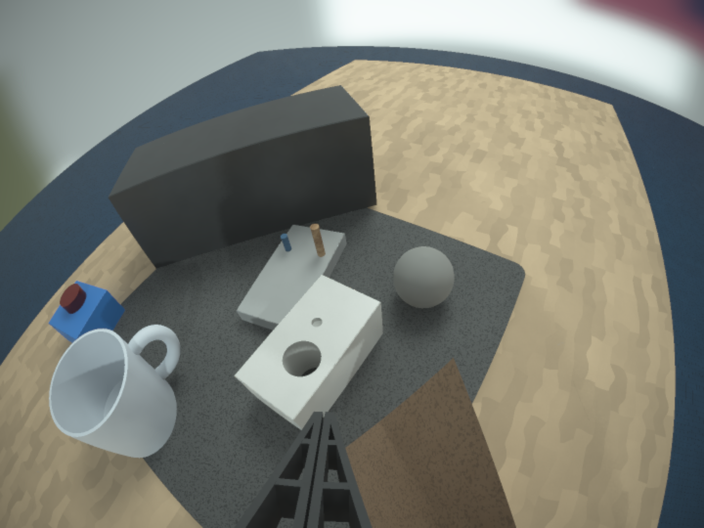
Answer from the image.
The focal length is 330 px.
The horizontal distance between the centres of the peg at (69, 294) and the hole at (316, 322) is 24.2 centimeters.
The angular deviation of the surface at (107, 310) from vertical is 0 degrees.
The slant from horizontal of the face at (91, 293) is 1 degree.
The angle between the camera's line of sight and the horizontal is 48 degrees.
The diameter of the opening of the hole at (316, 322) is 0.7 centimeters.
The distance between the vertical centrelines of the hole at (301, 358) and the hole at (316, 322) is 2.5 centimeters.
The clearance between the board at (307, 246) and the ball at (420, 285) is 5.4 centimeters.
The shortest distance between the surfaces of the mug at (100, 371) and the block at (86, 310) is 4.7 centimeters.
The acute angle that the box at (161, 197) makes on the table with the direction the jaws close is 16 degrees.
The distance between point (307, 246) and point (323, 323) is 9.6 centimeters.
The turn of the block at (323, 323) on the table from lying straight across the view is 56 degrees.
